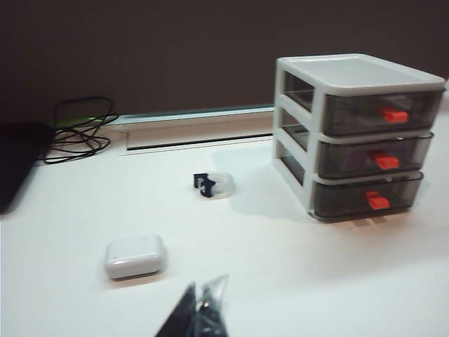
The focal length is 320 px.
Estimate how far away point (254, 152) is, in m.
0.528
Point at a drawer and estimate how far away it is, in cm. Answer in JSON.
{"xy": [347, 160], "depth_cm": 33.3}
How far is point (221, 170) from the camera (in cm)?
47.4
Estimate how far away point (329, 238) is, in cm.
34.5
